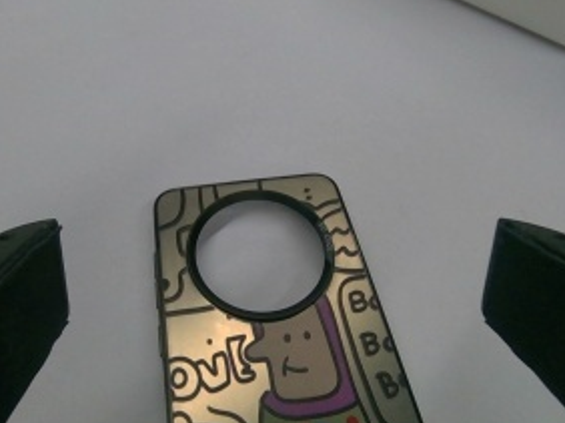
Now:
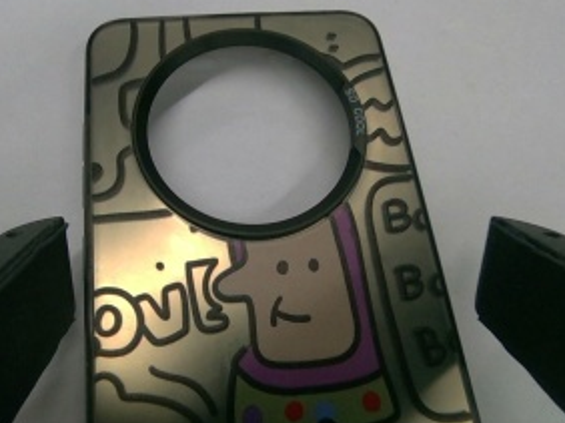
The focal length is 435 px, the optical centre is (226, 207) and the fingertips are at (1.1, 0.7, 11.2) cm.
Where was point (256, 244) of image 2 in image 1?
[269, 324]
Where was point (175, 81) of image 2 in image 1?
[209, 224]
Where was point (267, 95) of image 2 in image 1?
[269, 230]
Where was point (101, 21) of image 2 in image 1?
[162, 190]
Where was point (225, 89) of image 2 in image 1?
[241, 227]
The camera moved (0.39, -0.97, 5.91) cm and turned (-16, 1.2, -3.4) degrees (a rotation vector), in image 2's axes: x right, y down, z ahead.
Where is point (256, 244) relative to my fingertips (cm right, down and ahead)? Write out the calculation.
Same point in image 1: (269, 324)
Lens distortion: small
Corrected for the turn = (269, 324) rotated by (16, -1.2, 3.4) degrees = (255, 202)
Parallax in y = 202 − 244 = -42 px
Pixels from centre = 202 − 207 = -5 px
Depth = (focal length × move down − pixels from centre × move ahead) ÷ parallax = (435 × (-0.97) − (-5) × 5.91) ÷ (-42) = (-421.95 − (-29.55)) ÷ (-42) = -392.4 ÷ (-42) = 9.3 cm
Right of the camera = (x − centre x) × depth ÷ focal length = (256 − 226) × 9.3 ÷ 435 = 0.6 cm
Down from the camera = (y − centre y) × depth ÷ focal length = (244 − 207) × 9.3 ÷ 435 = 0.8 cm
From the fingertips = (right, down, depth) − fingertips = (0.6, 0.8, 9.3) − (1.1, 0.7, 11.2) = (-0.5, 0.1, -1.9) cm
Between the fingers? yes
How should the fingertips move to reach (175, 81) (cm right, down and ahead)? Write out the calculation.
Same point in image 1: (209, 224)
Lens distortion: small
Corrected for the turn = (209, 224) rotated by (16, -1.2, 3.4) degrees = (202, 99)
Parallax in x = 202 − 175 = 27 px
Pixels from centre = 202 − 226 = -24 px
Depth = (focal length × move right − pixels from centre × move ahead) ÷ parallax = (435 × 0.39 − (-24) × 5.91) ÷ 27 = (169.65 − (-141.84)) ÷ 27 = 311.49 ÷ 27 = 11.5 cm
Right of the camera = (x − centre x) × depth ÷ focal length = (175 − 226) × 11.5 ÷ 435 = -1.3 cm
Down from the camera = (y − centre y) × depth ÷ focal length = (81 − 207) × 11.5 ÷ 435 = -3.3 cm
From the fingertips = (right, down, depth) − fingertips = (-1.3, -3.3, 11.5) − (1.1, 0.7, 11.2) = (-2.4, -4.0, 0.3) cm
Between the fingers? no
